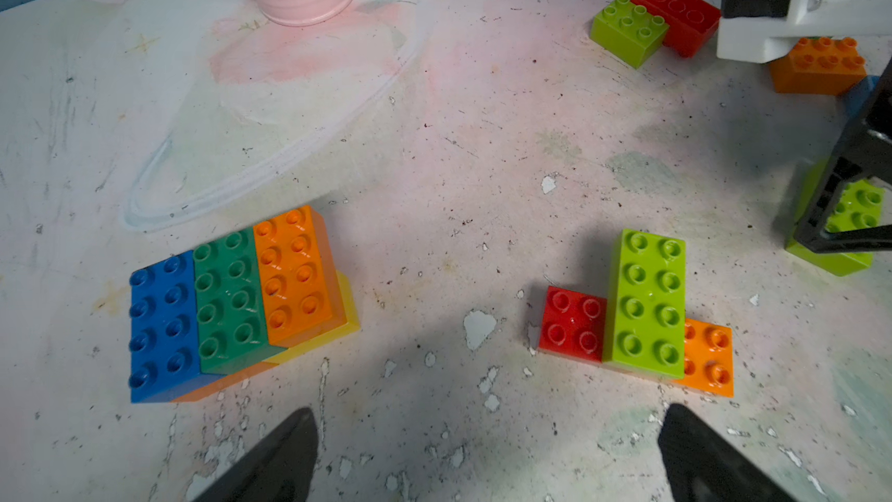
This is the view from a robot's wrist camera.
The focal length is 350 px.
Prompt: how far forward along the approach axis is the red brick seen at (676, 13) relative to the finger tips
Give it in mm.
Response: Projected onto the approach axis, the distance from the fingertips to the red brick seen at (676, 13) comes to 237 millimetres.

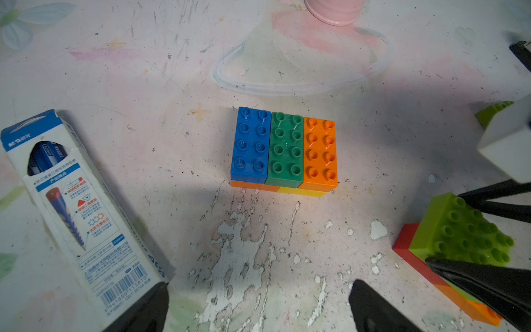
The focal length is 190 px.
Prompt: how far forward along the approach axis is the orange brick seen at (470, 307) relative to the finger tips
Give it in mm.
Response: Projected onto the approach axis, the distance from the fingertips to the orange brick seen at (470, 307) comes to 42 millimetres.

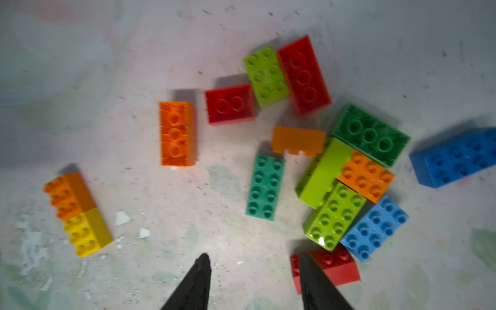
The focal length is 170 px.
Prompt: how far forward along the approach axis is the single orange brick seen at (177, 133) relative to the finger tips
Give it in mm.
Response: Projected onto the approach axis, the distance from the fingertips to the single orange brick seen at (177, 133) comes to 128 millimetres.

